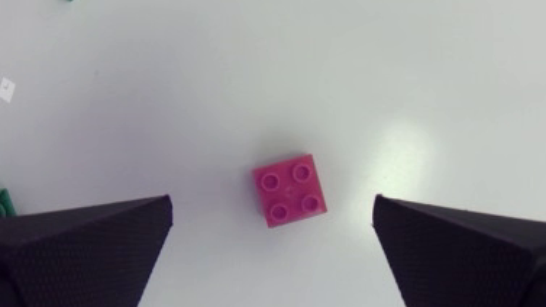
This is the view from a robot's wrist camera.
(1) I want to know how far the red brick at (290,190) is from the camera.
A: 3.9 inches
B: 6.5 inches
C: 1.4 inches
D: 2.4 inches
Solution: B
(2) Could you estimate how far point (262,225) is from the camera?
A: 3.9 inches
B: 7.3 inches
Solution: B
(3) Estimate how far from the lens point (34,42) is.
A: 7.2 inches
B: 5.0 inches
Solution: A
